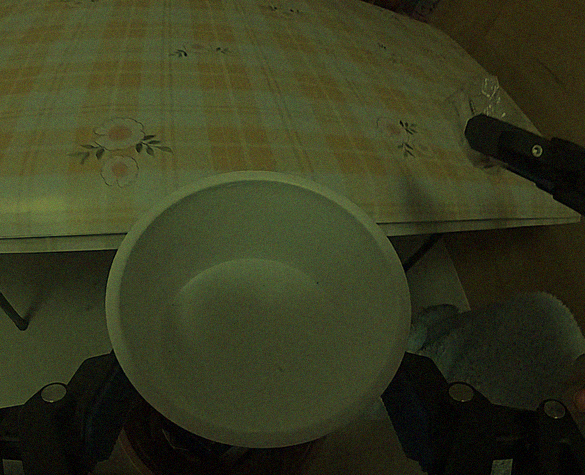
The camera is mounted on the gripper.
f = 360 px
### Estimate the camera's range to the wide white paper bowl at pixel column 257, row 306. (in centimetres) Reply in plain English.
The depth is 12.1cm.

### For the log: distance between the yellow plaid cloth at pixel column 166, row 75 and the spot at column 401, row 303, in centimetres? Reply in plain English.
~29.9cm

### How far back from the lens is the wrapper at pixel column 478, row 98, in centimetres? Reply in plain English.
15.7cm, roughly.

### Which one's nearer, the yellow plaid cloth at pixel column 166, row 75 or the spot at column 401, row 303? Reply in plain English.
The spot at column 401, row 303 is the nearer one.

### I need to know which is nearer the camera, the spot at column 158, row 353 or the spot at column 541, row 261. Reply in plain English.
The spot at column 158, row 353, by the look of it.

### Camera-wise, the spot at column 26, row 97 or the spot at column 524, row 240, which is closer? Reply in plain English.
Closer: the spot at column 26, row 97

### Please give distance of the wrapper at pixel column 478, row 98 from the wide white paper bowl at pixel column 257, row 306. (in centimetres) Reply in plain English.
Around 14.9cm, point to point.

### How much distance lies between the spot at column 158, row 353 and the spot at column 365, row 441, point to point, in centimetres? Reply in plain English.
Just about 69.8cm.

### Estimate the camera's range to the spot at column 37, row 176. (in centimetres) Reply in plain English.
The camera is 19.6cm from the spot at column 37, row 176.

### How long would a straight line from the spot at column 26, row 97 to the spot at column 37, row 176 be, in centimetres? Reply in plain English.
They're about 10.4cm apart.

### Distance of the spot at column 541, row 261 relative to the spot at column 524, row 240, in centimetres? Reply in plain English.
7.6cm or so.

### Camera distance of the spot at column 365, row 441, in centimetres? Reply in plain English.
64.3cm, roughly.

